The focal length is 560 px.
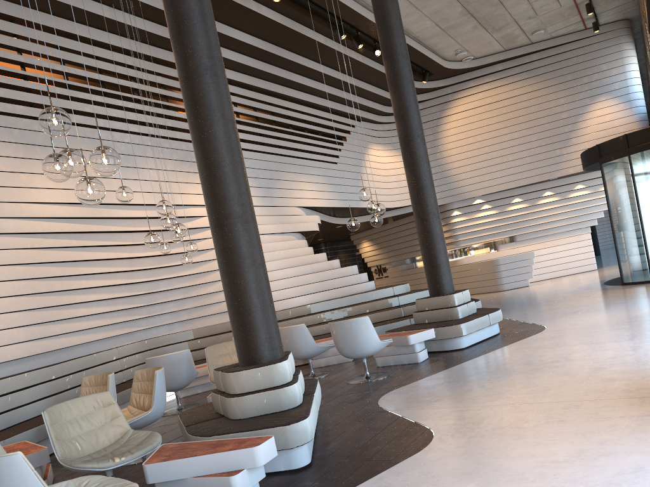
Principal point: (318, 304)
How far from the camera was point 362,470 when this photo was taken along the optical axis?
11.8 feet

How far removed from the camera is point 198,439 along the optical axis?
13.0ft

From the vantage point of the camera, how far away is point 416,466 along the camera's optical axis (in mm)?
3468

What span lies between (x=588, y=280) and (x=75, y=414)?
12.5m

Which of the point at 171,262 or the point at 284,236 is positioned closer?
the point at 171,262

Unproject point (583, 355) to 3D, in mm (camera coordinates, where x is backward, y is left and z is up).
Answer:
(-5573, -2640, -513)

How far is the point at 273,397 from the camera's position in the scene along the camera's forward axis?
416 centimetres

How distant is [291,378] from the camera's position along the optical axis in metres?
4.32

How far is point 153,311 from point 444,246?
463cm

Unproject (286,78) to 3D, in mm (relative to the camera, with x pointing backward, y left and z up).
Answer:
(-11249, 641, 4541)

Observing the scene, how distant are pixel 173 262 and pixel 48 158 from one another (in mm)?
5744

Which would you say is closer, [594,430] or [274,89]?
[594,430]

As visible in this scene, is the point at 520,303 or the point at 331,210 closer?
the point at 520,303

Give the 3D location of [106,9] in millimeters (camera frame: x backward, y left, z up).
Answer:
(-7699, 2919, 4060)

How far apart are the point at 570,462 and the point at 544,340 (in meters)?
3.99

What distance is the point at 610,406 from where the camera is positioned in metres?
3.85

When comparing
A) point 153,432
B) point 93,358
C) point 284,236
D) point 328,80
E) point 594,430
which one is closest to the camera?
point 594,430

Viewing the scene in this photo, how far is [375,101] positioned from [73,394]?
35.6 ft

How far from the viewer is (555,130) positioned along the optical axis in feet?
47.9

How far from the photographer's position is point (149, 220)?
8381 millimetres

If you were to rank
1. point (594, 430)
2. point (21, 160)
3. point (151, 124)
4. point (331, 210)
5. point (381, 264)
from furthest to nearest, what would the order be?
point (381, 264), point (331, 210), point (151, 124), point (21, 160), point (594, 430)

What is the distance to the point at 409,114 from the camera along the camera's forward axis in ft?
26.2

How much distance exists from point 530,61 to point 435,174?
3.68 metres
